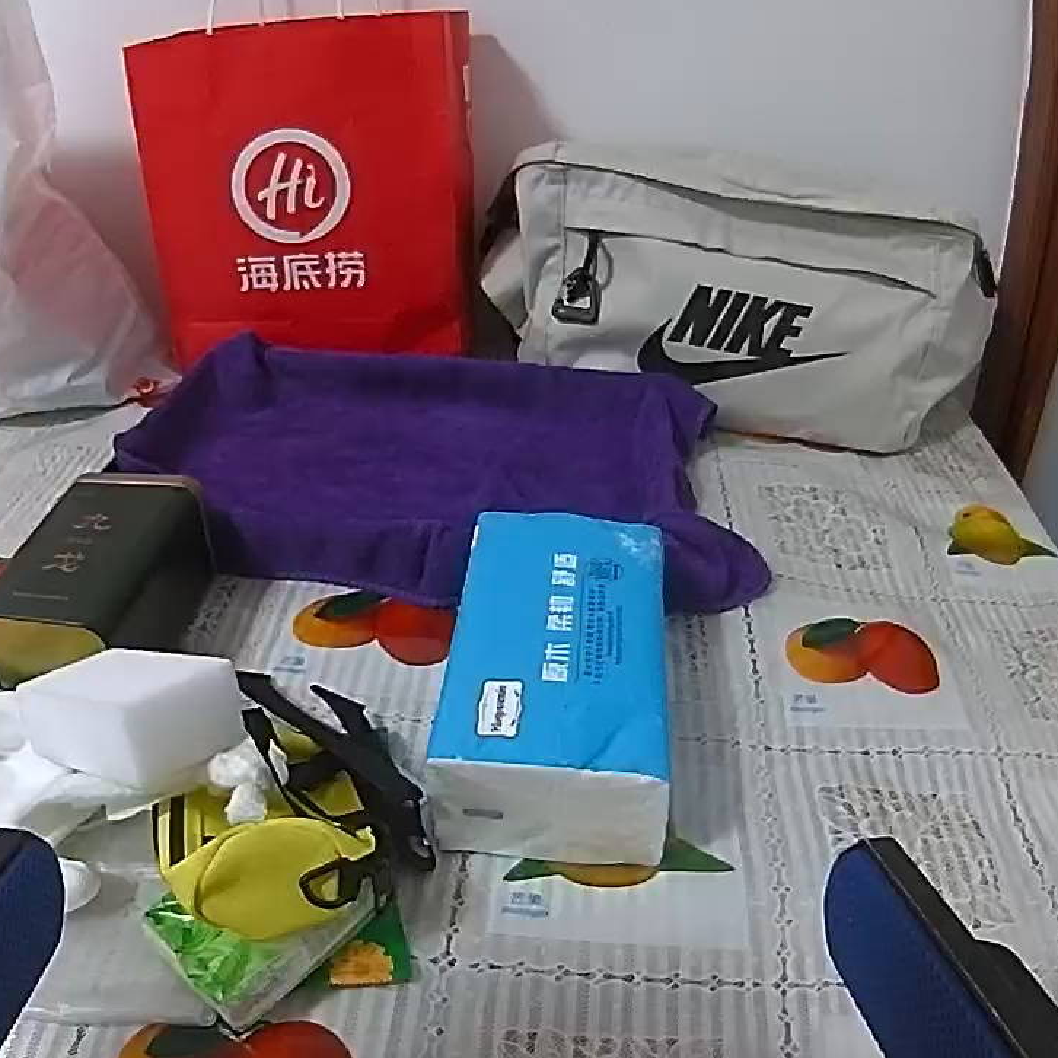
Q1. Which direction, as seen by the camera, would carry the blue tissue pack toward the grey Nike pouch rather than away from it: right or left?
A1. Right.

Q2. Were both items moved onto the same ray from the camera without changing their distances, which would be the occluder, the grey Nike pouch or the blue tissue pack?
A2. The blue tissue pack.

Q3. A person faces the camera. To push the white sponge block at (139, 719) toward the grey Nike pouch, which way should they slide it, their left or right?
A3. Left.

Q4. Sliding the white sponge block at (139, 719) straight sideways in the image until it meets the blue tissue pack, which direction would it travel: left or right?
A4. Right.

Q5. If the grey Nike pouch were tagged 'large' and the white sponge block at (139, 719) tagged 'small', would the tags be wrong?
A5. No.

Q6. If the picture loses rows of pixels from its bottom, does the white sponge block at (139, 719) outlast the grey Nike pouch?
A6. No.

